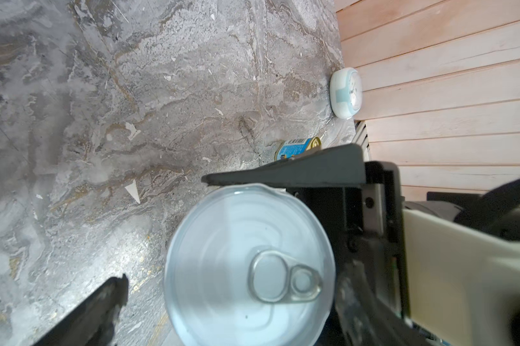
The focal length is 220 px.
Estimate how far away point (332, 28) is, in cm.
46.8
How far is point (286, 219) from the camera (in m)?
0.10
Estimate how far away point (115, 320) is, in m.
0.09
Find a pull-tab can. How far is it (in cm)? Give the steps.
Pixel: (246, 264)
Edges: (165, 266), (335, 266)
Span in pixels = 335 - 165 = 170 px
Actual span ≈ 7.5 cm
Distance = focal length × actual span / span in pixels = 220 × 7.5 / 170 = 9.7 cm
